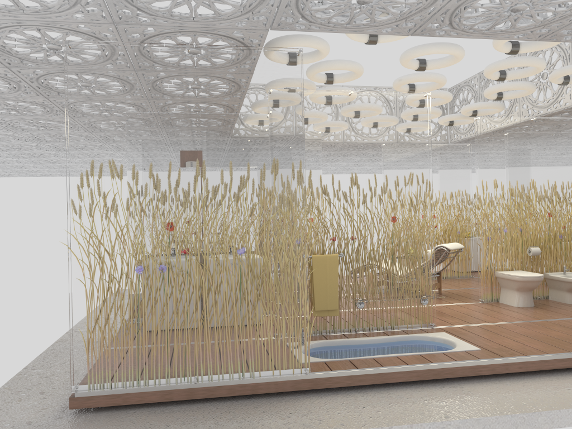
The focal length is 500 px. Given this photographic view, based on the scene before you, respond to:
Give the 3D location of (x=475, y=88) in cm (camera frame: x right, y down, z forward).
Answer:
(378, -251, 988)

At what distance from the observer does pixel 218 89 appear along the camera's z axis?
3.84 metres

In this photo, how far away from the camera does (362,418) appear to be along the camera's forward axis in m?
3.48

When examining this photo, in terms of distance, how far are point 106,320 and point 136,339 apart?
254 mm

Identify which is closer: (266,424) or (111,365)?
(266,424)

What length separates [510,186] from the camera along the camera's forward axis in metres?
7.00

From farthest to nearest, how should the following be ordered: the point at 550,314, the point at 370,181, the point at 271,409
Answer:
the point at 550,314, the point at 370,181, the point at 271,409

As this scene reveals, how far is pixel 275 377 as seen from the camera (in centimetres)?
391

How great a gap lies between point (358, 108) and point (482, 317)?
2.93 meters

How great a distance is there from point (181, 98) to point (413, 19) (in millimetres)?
1918

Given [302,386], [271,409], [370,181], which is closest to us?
[271,409]

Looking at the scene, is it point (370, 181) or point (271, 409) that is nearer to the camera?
point (271, 409)

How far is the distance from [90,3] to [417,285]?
410cm

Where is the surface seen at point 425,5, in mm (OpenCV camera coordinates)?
(1022, -1534, 3633)

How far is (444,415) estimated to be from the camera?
350 cm

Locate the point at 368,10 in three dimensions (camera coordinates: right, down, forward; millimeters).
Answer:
(698, -1713, 4167)

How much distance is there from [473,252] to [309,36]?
7.20 m

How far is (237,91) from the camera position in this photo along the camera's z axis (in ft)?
12.7

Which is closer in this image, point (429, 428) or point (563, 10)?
point (429, 428)

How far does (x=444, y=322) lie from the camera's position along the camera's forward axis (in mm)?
5767

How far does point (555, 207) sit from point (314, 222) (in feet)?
13.2

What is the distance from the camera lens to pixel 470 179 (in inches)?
378

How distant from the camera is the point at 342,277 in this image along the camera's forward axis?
5.28 meters
